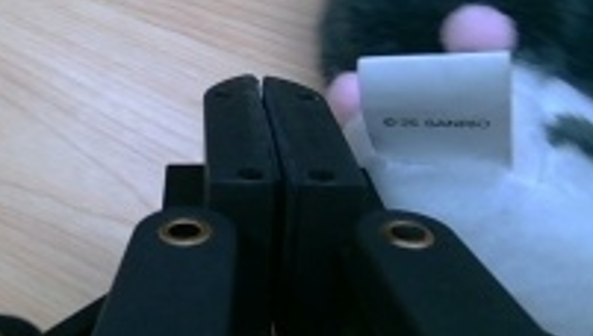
Looking through the camera, the plush toy seen at (529, 51) is about 124mm away.
Looking through the camera, the spot at (243, 125) is about 91mm away.
Looking through the camera, the spot at (10, 110) is about 144mm away.
Looking through the camera, the spot at (367, 196) is about 84mm away.
Looking through the camera, the spot at (390, 319) is about 66mm away.
Looking through the camera, the spot at (293, 278) is about 80mm away.
